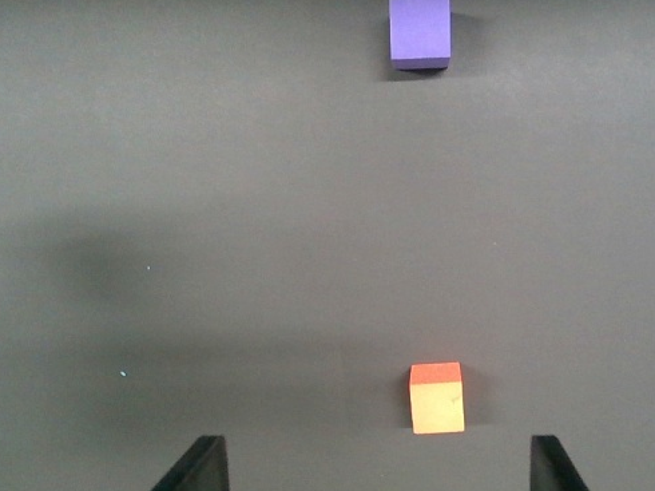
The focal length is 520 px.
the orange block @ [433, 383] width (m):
0.061
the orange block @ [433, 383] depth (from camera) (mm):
605
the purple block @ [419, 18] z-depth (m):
0.524
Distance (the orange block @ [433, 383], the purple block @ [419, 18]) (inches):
15.6
